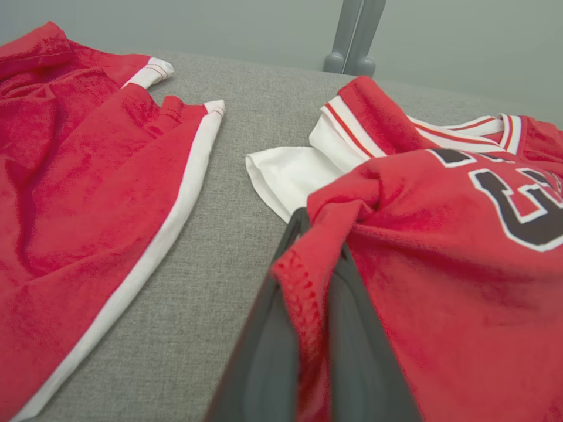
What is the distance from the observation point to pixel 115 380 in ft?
0.43

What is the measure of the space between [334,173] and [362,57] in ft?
1.57

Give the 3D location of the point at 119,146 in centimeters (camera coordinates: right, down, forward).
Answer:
(-10.4, -4.2, 19.1)

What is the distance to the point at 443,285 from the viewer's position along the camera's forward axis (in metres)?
0.12

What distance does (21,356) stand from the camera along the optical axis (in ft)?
0.41

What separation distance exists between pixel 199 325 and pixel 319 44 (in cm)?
56.2

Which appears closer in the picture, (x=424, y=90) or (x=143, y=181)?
(x=143, y=181)

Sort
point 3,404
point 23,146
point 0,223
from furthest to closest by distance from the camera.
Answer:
point 23,146 > point 0,223 > point 3,404

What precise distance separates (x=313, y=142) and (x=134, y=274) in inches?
5.32

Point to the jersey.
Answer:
[487, 264]

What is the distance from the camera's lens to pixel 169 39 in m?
0.56

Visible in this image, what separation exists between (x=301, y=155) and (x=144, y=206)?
10.2cm

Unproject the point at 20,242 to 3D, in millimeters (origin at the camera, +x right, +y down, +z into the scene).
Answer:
(-128, 16, 146)

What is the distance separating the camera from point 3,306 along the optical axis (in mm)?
128

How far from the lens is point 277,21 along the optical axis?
1.683 ft

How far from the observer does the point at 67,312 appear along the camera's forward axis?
0.14 meters

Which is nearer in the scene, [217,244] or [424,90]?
[217,244]

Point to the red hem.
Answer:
[305, 293]

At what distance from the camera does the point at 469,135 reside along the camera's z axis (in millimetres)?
239
